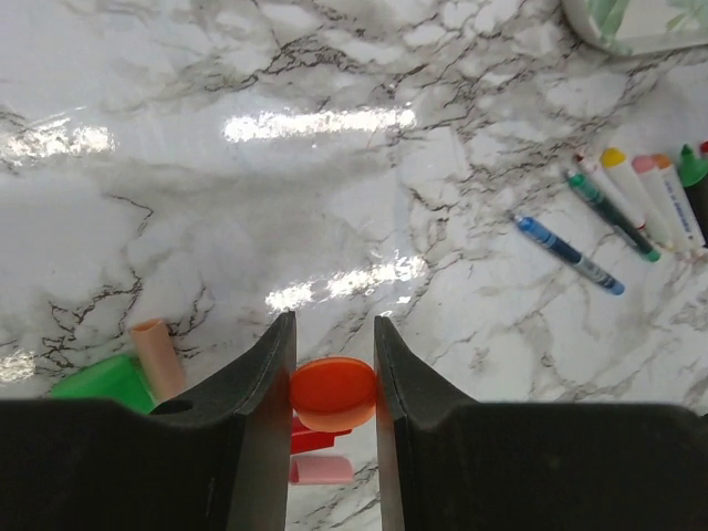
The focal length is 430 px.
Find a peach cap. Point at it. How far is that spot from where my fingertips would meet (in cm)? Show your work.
Where the fingertips would meet: pixel (338, 325), depth: about 14.9 cm
Peach cap: pixel (156, 356), depth: about 16.4 cm
Ahead = object depth - fingertip depth = 16.4 - 14.9 = 1.5 cm
Right of the fingertips: about -7.0 cm
Down from the fingertips: about 1.4 cm
Distance = sqrt(ahead^2 + right^2 + down^2) = sqrt(1.5^2 + (-7.0)^2 + 1.4^2) = 7.3 cm
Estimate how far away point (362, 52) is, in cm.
19.0
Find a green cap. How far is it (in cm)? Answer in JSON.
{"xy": [97, 379], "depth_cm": 15.2}
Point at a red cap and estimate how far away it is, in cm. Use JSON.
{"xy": [315, 441], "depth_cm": 19.9}
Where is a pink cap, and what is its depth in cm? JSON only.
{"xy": [322, 470], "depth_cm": 21.3}
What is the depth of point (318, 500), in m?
0.220
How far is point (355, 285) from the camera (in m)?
0.208
